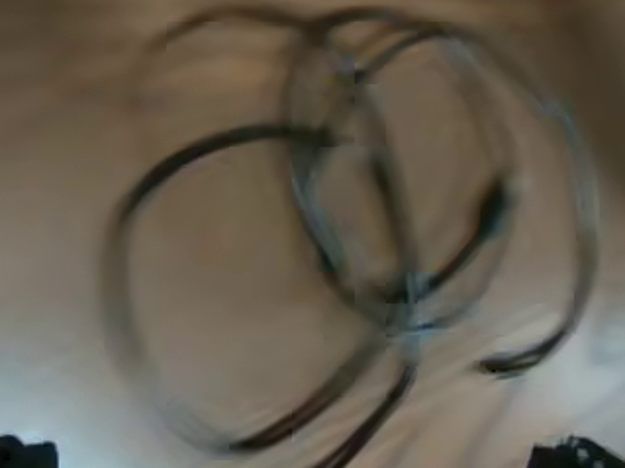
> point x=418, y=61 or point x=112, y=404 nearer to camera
point x=112, y=404
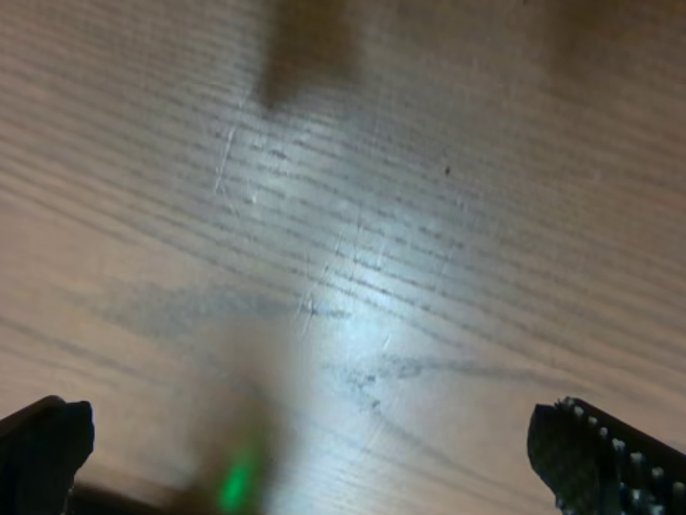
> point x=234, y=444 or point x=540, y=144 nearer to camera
point x=540, y=144
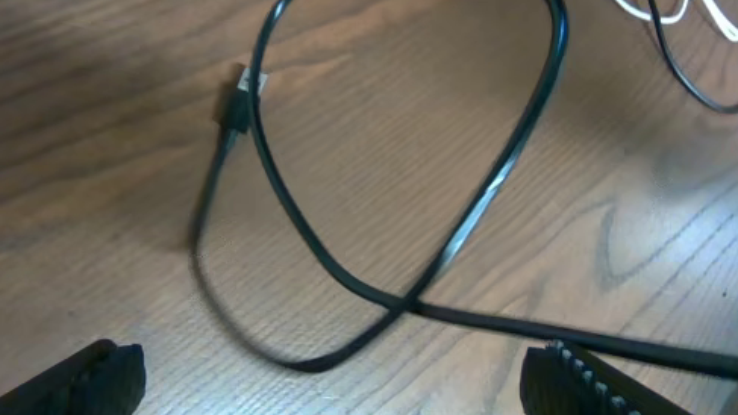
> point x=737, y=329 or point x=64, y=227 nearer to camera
point x=64, y=227
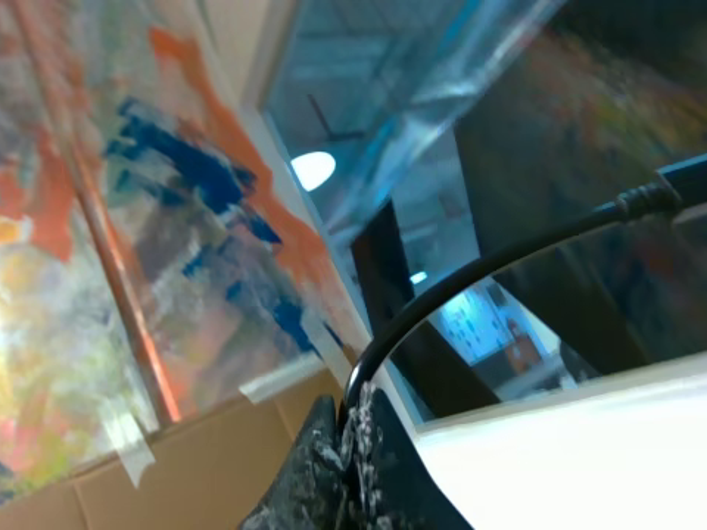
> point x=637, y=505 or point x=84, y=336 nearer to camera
point x=637, y=505
